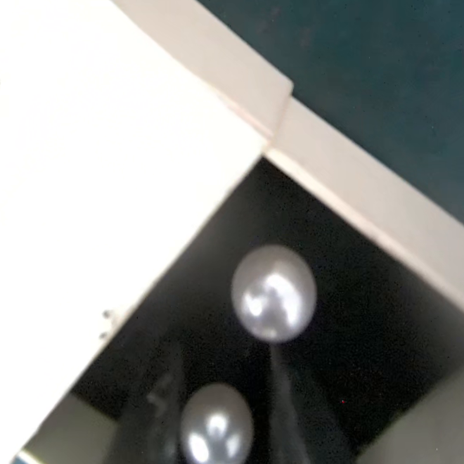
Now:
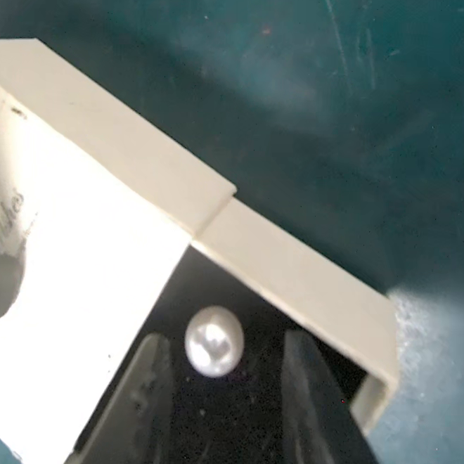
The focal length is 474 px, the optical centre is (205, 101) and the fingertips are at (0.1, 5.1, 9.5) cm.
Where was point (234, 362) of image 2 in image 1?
[302, 326]
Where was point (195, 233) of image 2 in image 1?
[271, 137]
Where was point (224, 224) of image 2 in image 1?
[297, 132]
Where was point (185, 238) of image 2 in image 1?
[256, 143]
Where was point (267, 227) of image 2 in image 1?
[345, 145]
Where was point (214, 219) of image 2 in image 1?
[283, 123]
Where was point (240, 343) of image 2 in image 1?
[311, 302]
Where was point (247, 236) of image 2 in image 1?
[329, 152]
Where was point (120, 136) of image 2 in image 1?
out of view
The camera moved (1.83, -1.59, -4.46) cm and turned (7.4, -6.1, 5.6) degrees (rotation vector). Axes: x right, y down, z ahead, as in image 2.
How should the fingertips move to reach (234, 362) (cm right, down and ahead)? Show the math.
In image 1: (302, 326)
Lens distortion: small
Corrected for the turn = (302, 326) rotated by (-7.4, 6.1, -5.6) degrees = (393, 401)
Disparity in x = 393 - 234 = 159 px
Pixels from centre = 393 - 205 = 188 px
Depth = (focal length · move right - pixels from centre · move ahead) / disparity = (474 · 1.83 - 188 · (-4.46)) / 159 = (867.42 - (-838.48)) / 159 = 1705.9 / 159 = 10.7 cm
Right of the camera ≈ 0.7 cm
Down from the camera ≈ 5.5 cm
From the fingertips = (right, down, depth) - fingertips = (0.7, 5.5, 10.7) - (0.1, 5.1, 9.5) = (0.6, 0.4, 1.2) cm
Would closing now pinch that exact spot? maybe
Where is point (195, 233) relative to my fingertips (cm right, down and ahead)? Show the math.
In image 1: (271, 137)
Lens distortion: small
Corrected for the turn = (271, 137) rotated by (-7.4, 6.1, -5.6) degrees = (331, 191)
Disparity in x = 331 - 195 = 136 px
Pixels from centre = 331 - 205 = 126 px
Depth = (focal length · move right - pixels from centre · move ahead) / disparity = (474 · 1.83 - 126 · (-4.46)) / 136 = (867.42 - (-561.96)) / 136 = 1429.38 / 136 = 10.5 cm
Right of the camera ≈ -0.2 cm
Down from the camera ≈ 2.7 cm
From the fingertips = (right, down, depth) - fingertips = (-0.2, 2.7, 10.5) - (0.1, 5.1, 9.5) = (-0.3, -2.4, 1.0) cm
Would closing now pinch that exact spot? no
